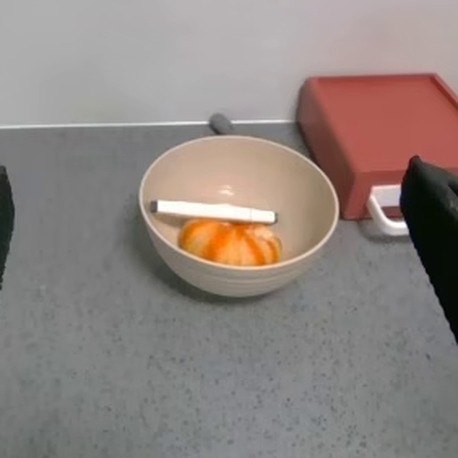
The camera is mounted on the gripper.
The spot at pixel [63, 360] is 0.0 cm above the table.
